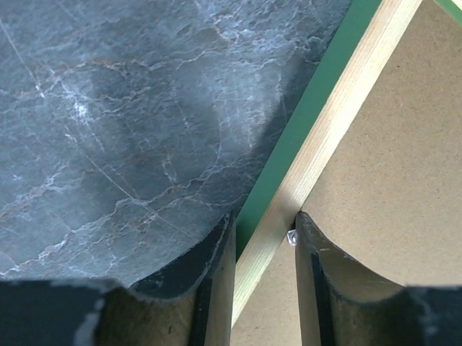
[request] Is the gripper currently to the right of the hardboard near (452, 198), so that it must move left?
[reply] no
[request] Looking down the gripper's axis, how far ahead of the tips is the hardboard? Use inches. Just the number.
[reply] 1.1
